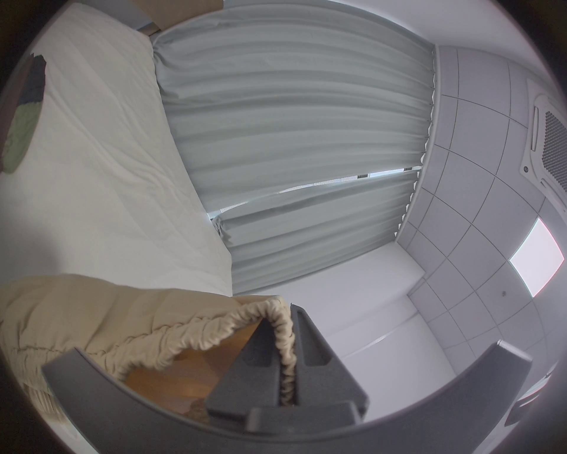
For the point at (240, 90) and the point at (343, 140), which is farther from the camera? The point at (343, 140).
If I'm looking through this camera, how far away is the point at (392, 336)? 180 cm.
I need the actual distance from the point at (296, 288) to the point at (244, 103), not the on-screen one. 213 cm.
please estimate depth for the point at (296, 288) 207 cm.
Ranking the point at (398, 152) and the point at (297, 290) by distance from the camera, which comes out farther? The point at (297, 290).
What is the Euclidean distance between the point at (398, 152) and the point at (392, 336)? 268 cm.
How far away does the point at (244, 103) sit from the point where this was shot? 82 cm.
